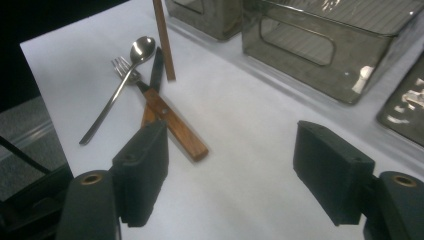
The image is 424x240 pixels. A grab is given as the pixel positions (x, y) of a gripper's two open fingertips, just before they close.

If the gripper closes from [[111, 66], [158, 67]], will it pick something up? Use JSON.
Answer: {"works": false, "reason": "misses"}

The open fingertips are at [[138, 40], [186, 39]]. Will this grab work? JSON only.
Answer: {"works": false, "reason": "misses"}

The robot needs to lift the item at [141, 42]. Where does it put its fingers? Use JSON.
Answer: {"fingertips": [[119, 51], [171, 48]]}

